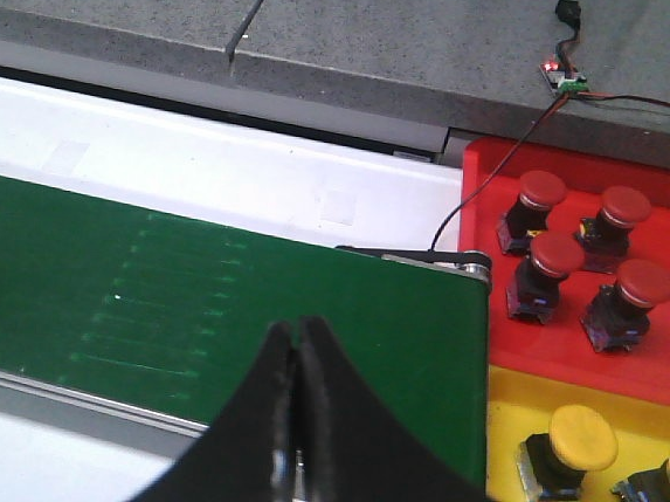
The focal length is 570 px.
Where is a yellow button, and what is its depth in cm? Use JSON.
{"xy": [582, 438], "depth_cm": 33.1}
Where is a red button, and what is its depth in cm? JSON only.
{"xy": [642, 279], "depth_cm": 40.8}
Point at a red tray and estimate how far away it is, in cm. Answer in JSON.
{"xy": [554, 350], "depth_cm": 45.2}
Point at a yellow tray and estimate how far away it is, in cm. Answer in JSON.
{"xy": [523, 401], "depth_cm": 41.9}
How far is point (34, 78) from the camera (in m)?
0.658
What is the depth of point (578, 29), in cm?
59.5
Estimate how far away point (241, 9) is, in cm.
59.9
